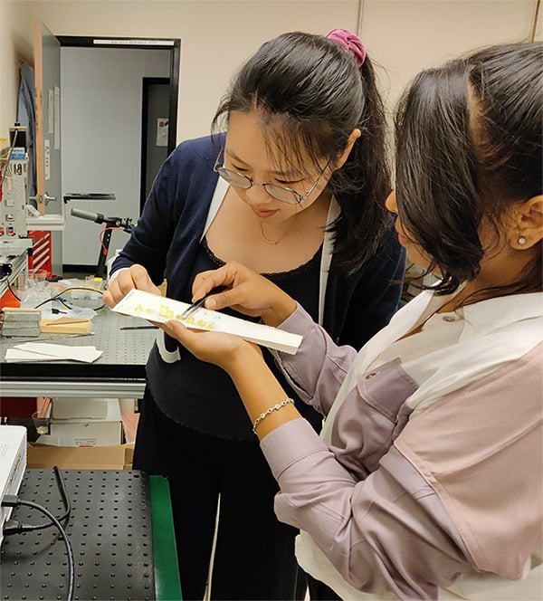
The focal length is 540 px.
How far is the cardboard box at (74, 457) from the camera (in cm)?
178.2
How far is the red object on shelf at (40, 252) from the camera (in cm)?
331.2
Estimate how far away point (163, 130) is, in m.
5.031
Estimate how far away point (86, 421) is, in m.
1.865
